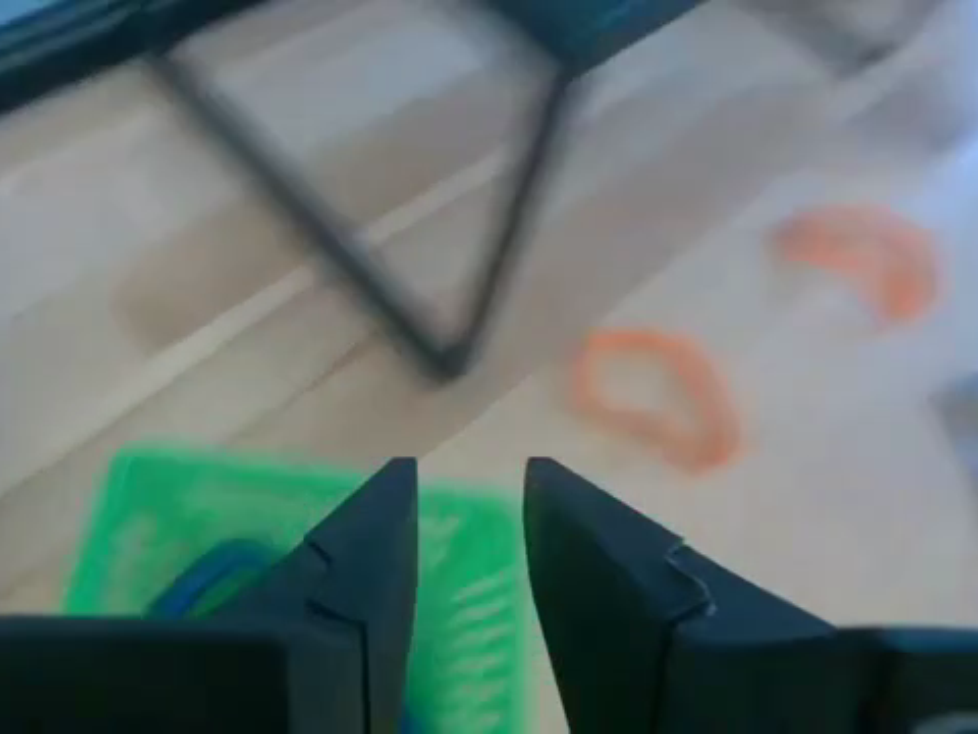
The forward offset of the green basket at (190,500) from the gripper's fingertips along the tool axis is 7 cm.
The off-center distance of the green basket from the gripper centerline is 7 cm left.
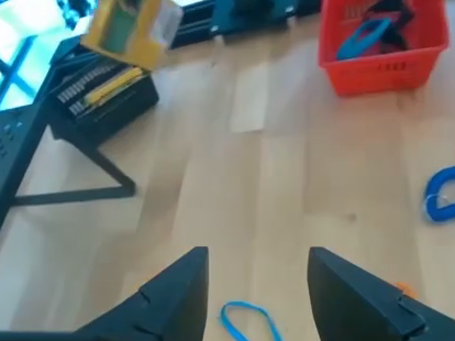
The forward offset of the red basket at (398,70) from the gripper's fingertips along the tool axis is 27 cm.
The off-center distance of the red basket from the gripper centerline is 16 cm right.
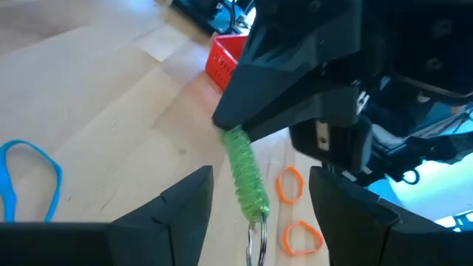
The forward offset of the red basket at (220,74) from the gripper's fingertips along the tool axis is 29 cm.
The off-center distance of the red basket from the gripper centerline is 4 cm left.
